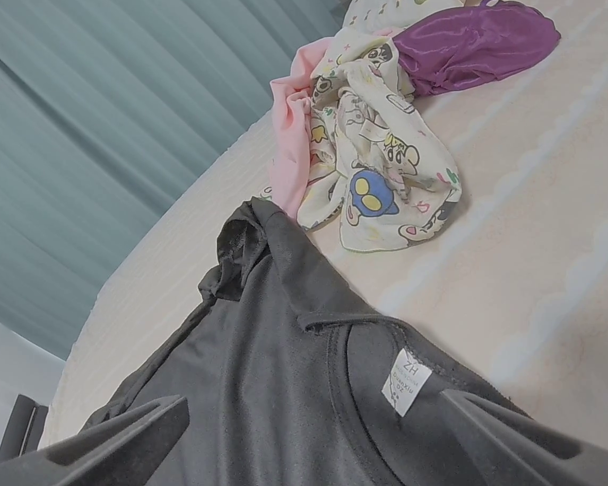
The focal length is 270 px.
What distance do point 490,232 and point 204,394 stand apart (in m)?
0.262

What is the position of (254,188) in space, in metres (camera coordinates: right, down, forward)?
(-0.090, -0.100, 0.498)

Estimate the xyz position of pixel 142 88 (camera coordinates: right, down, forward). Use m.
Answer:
(-0.816, -0.797, 1.187)

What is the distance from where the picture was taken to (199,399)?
0.717 feet

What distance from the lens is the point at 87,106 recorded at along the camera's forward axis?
3.719 feet

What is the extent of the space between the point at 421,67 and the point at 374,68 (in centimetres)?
9.3

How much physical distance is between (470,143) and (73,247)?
6.717 ft

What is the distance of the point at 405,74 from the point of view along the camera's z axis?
302 millimetres

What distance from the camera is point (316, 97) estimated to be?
26.7cm

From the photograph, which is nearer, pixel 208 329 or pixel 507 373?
pixel 507 373

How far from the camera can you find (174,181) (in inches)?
57.59

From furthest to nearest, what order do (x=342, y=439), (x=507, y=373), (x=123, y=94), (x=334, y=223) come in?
(x=123, y=94) → (x=334, y=223) → (x=342, y=439) → (x=507, y=373)

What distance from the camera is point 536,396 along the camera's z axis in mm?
87

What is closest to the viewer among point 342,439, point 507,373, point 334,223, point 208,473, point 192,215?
point 507,373

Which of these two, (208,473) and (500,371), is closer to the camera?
(500,371)

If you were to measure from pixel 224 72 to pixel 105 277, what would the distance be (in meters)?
1.488

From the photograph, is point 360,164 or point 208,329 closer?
point 360,164

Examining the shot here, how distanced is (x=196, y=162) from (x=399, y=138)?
148.2 cm

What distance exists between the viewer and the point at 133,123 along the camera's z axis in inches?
49.37

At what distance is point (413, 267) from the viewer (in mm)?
177

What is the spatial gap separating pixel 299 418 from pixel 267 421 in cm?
2.9

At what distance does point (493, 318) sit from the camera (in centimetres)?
12.3

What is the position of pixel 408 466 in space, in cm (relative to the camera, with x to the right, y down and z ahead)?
(5.0, 10.6, 10.2)
